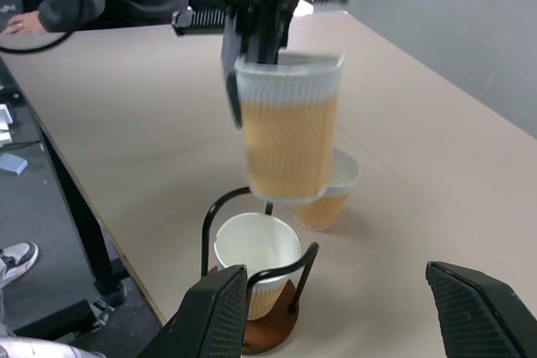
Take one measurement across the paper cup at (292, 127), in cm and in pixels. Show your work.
True span ≈ 5.7 cm
Edge pixels: (242, 124), (333, 130)
Span in pixels = √((333 − 242)² + (130 − 124)²) = 91 px
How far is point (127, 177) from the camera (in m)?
0.458
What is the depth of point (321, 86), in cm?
21.3
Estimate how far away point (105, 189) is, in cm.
43.9
